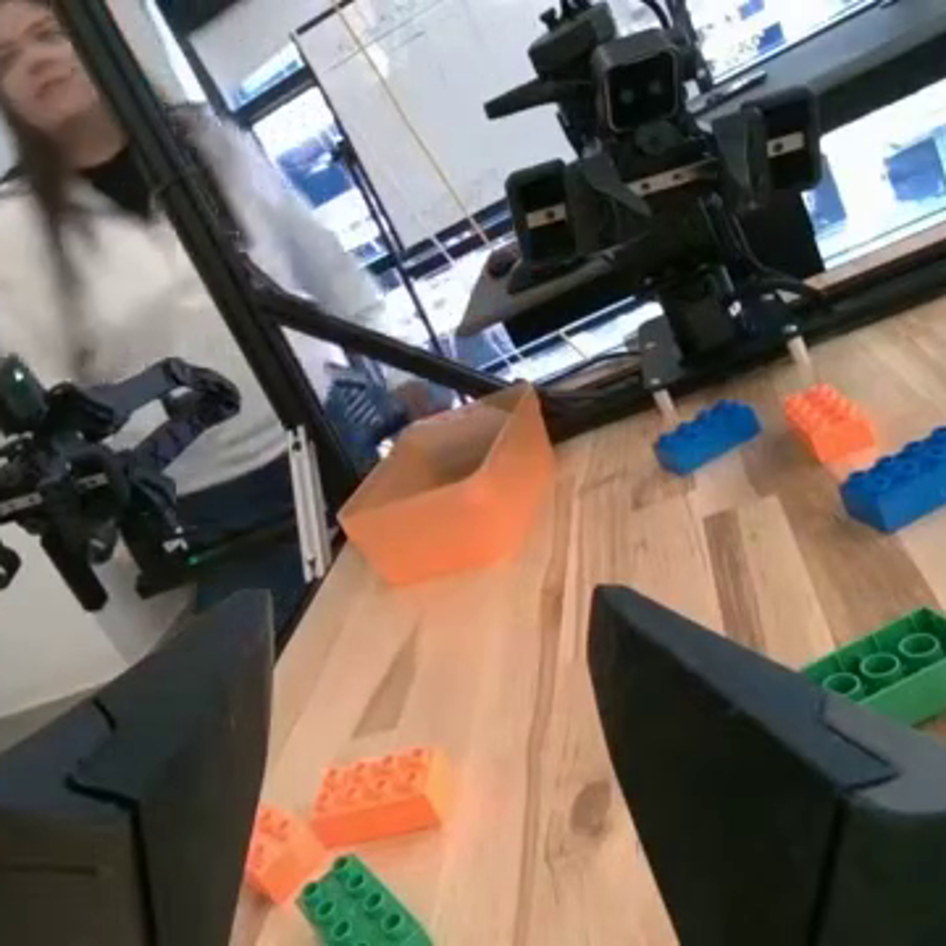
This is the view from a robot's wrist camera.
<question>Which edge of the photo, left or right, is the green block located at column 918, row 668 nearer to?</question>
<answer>right</answer>
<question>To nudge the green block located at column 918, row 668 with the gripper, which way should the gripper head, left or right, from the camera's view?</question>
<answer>right</answer>
